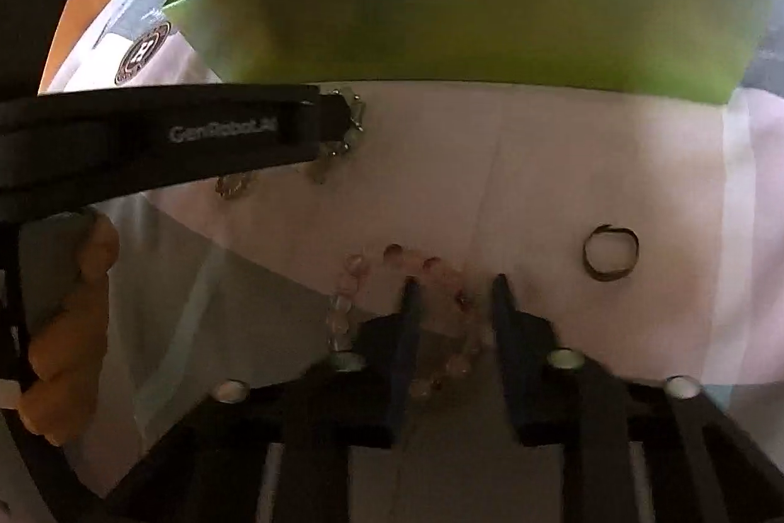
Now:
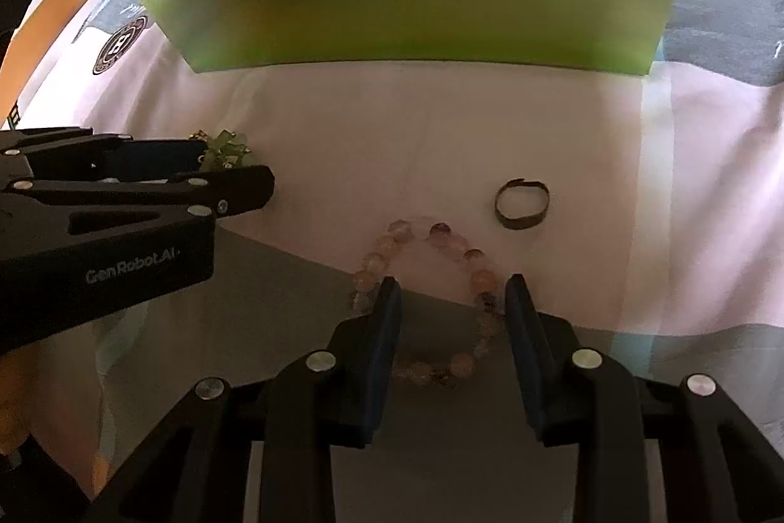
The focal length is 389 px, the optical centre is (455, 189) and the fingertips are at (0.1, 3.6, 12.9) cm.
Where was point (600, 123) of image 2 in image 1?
[684, 161]
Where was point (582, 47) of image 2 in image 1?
[658, 73]
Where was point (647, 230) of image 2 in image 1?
[730, 279]
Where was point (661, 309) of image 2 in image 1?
[741, 359]
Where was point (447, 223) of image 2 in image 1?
[526, 268]
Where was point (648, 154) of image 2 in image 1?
[732, 195]
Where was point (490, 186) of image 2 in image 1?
[574, 231]
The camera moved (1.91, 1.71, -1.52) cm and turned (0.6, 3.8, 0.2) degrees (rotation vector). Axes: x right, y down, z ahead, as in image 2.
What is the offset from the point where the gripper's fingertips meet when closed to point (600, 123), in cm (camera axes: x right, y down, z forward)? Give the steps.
Match in image 1: (684, 161)
Lens distortion: too large to triangulate
Estimated depth ≈ 15.3 cm
Right of the camera ≈ 6.1 cm
Down from the camera ≈ -2.7 cm
From the fingertips = (right, down, depth) - fingertips = (6.1, -2.7, 15.3) - (0.1, 3.6, 12.9) = (6.0, -6.3, 2.4) cm
Is that point where the fingertips would close? no
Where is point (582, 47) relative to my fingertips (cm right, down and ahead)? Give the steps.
Match in image 1: (658, 73)
Lens distortion: too large to triangulate
Estimated depth ≈ 15.6 cm
Right of the camera ≈ 5.6 cm
Down from the camera ≈ -6.2 cm
From the fingertips = (right, down, depth) - fingertips = (5.6, -6.2, 15.6) - (0.1, 3.6, 12.9) = (5.5, -9.8, 2.7) cm
Is that point where the fingertips would close? no
